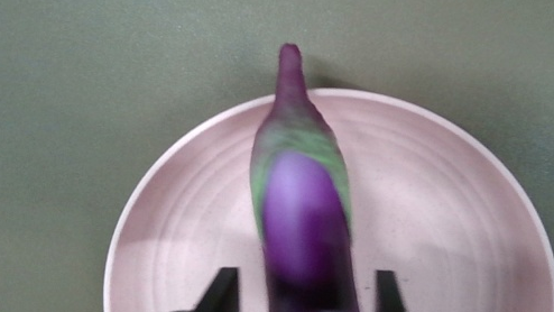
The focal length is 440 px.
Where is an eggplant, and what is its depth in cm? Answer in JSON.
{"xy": [298, 195], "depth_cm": 13.8}
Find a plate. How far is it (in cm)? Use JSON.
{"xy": [442, 208], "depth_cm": 20.3}
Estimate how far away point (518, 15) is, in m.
0.195
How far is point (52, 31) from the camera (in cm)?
20.3
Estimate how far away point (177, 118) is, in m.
0.207
